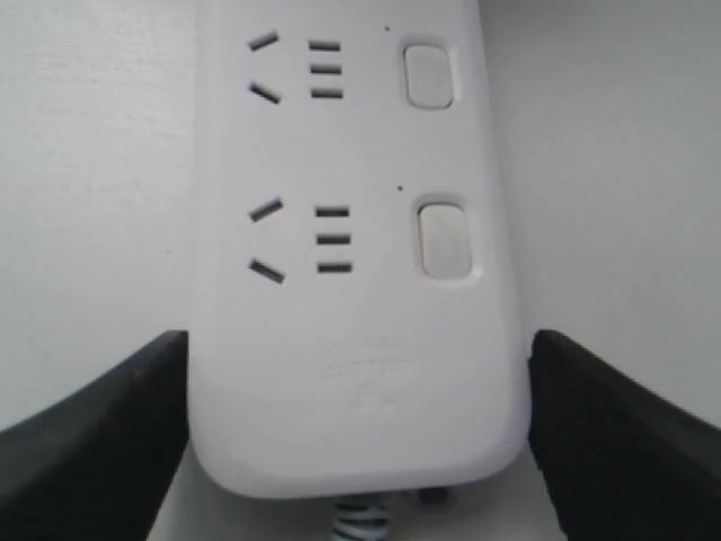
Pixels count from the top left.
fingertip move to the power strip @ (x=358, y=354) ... 0.2cm to the left, 1.1cm up, 0.2cm back
